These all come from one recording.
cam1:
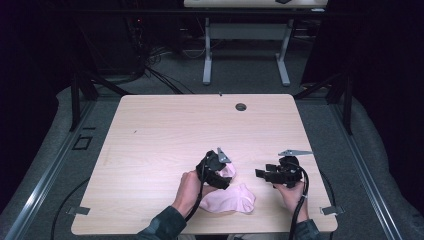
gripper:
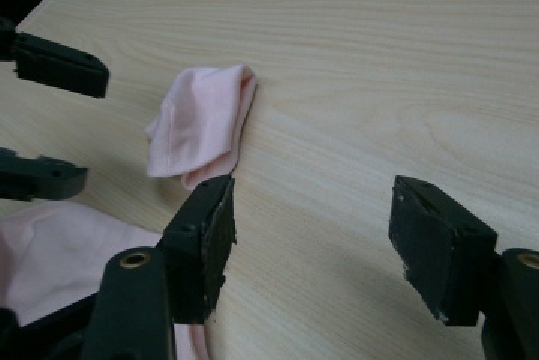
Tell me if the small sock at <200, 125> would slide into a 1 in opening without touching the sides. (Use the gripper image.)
No
